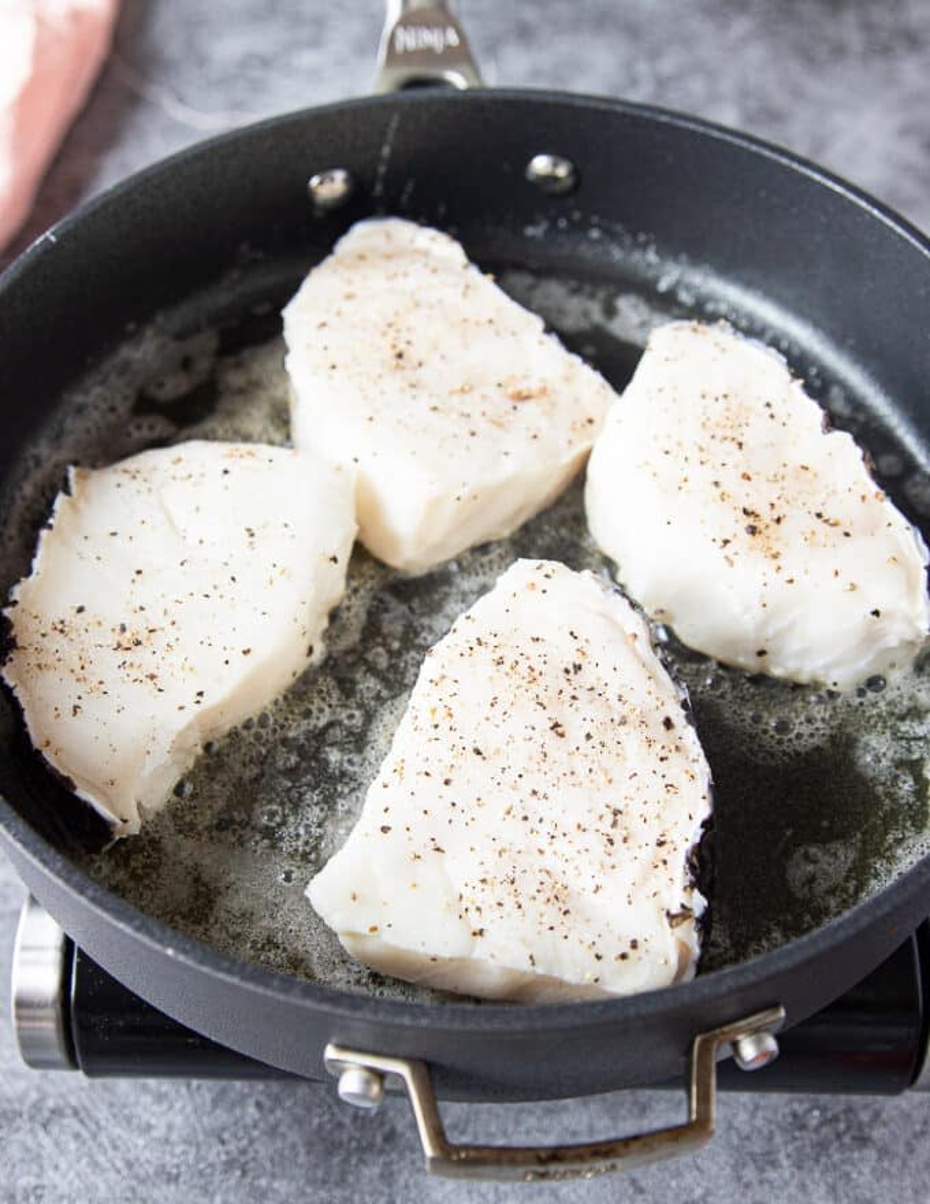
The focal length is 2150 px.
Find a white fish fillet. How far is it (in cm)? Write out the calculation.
Pixel: (529, 807)
Edge pixels: (476, 992), (595, 578)
Size in the image = sqrt((595 - 476)**2 + (992 - 578)**2) = 431 px
Real size ~ 10.5 cm
Distance from the camera = focal length * real size / size in the image = 2150 * 10.5 / 431 = 52.4 cm
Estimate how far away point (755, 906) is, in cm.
54.1
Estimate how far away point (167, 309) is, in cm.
66.1
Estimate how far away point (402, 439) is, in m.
0.591
